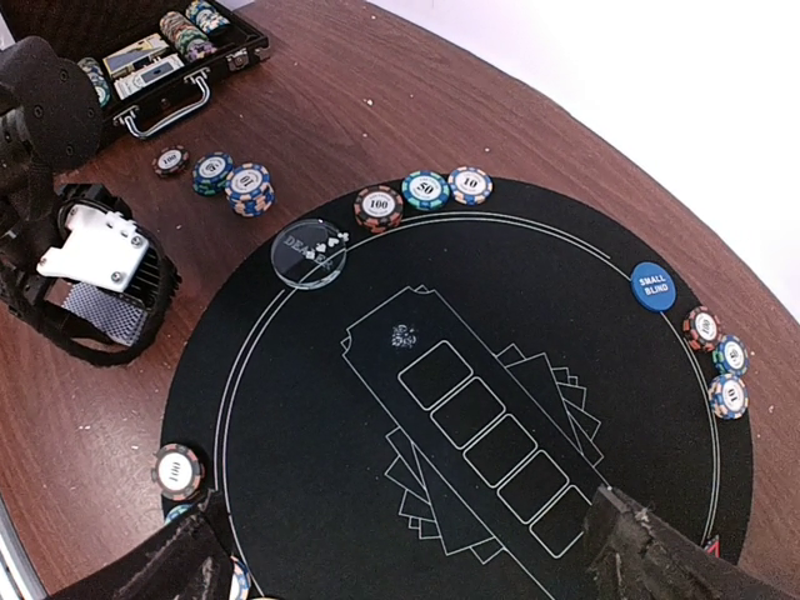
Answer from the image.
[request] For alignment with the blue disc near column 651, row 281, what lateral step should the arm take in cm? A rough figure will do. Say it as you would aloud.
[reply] Twenty-two centimetres to the right.
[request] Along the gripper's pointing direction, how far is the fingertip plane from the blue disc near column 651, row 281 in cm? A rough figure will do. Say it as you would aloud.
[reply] Twenty-five centimetres.
